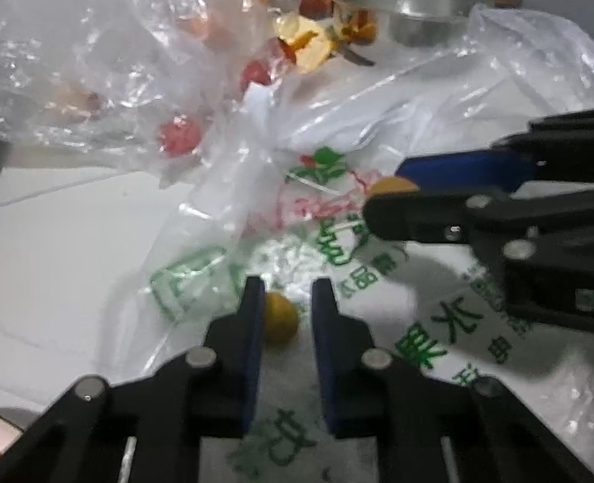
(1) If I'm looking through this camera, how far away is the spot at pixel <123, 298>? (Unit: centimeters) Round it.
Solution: 18 cm
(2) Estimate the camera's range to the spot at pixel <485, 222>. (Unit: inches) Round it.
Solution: 3 in
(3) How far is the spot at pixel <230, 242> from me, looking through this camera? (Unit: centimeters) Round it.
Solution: 17 cm
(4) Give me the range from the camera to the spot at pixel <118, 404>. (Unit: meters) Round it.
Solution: 0.07 m
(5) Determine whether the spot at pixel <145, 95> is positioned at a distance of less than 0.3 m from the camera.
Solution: yes
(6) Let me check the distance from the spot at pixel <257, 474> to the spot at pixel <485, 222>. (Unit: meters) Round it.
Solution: 0.12 m
